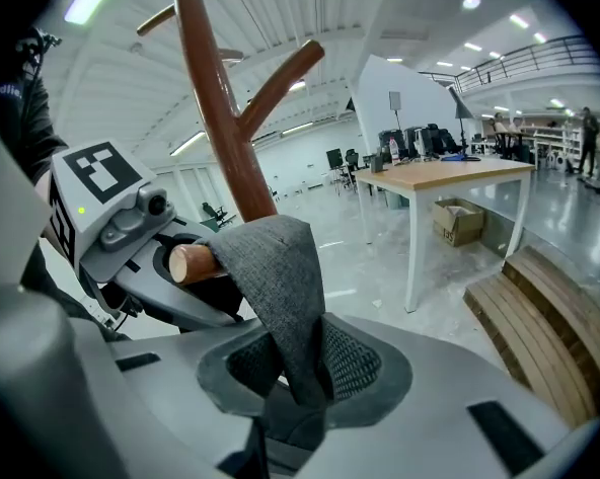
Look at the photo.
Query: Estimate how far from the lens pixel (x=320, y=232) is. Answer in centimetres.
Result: 227.6
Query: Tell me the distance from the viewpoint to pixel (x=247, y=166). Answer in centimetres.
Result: 11.4
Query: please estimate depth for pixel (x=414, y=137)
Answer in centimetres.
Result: 283.9
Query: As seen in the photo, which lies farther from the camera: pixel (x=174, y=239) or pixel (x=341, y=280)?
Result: pixel (x=341, y=280)
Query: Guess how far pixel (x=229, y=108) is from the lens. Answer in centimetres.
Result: 9.3
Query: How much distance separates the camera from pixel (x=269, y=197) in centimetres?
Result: 13.0
